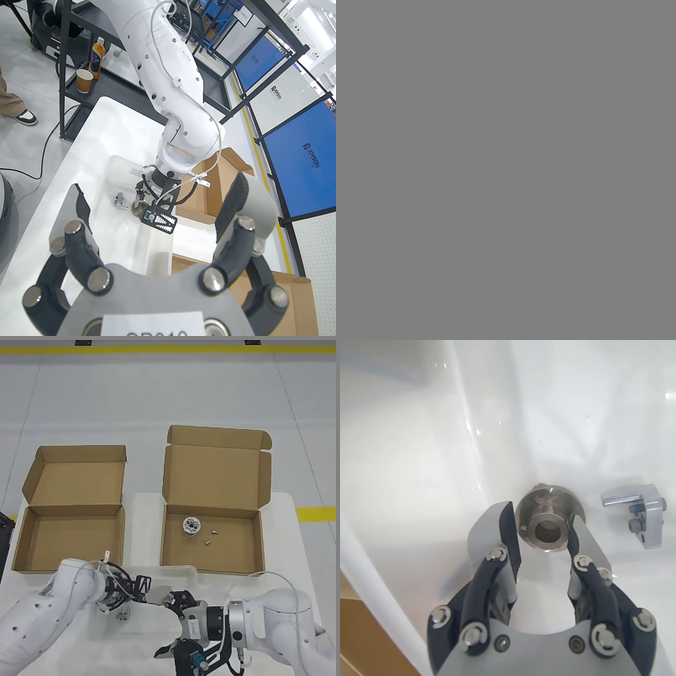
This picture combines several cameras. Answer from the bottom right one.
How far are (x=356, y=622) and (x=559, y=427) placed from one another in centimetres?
32.1

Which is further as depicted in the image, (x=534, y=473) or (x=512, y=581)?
(x=534, y=473)

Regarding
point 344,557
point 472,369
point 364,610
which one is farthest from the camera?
point 364,610

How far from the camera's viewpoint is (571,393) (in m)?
0.106

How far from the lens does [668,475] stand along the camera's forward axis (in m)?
0.105

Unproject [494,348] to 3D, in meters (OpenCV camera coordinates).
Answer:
(-0.008, -0.095, 0.110)

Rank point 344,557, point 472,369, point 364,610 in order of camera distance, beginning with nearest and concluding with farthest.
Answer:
1. point 344,557
2. point 472,369
3. point 364,610

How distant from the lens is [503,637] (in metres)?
0.062

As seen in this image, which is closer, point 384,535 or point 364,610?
point 384,535

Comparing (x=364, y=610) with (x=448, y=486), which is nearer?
(x=448, y=486)

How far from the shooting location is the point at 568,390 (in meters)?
0.107

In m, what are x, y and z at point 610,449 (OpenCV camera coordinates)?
(0.066, -0.038, 0.110)

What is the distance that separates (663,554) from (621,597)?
88 millimetres

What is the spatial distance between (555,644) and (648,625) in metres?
0.039

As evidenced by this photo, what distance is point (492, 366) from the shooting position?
11.3 cm

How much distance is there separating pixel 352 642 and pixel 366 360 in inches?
11.88

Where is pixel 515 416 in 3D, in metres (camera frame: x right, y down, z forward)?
(0.005, -0.059, 0.120)

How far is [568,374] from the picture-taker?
0.104m

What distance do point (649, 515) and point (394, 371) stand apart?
15.3 cm

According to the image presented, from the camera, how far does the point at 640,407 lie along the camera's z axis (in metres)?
0.098

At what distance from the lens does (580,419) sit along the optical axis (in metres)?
0.110

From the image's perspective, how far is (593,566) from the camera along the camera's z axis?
0.083m

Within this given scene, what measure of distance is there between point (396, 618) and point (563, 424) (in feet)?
0.441
